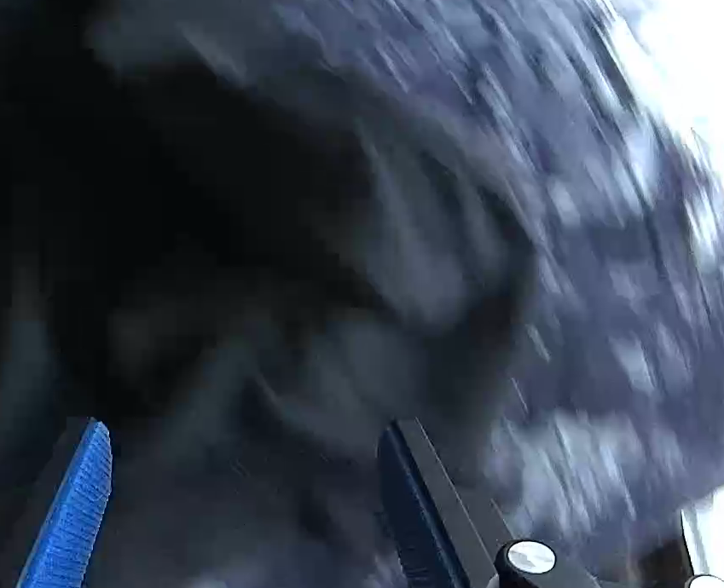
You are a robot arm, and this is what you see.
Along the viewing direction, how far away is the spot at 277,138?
about 19.1 cm

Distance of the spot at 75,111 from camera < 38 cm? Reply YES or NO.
YES

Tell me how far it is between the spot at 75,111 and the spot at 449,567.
about 21.5 cm

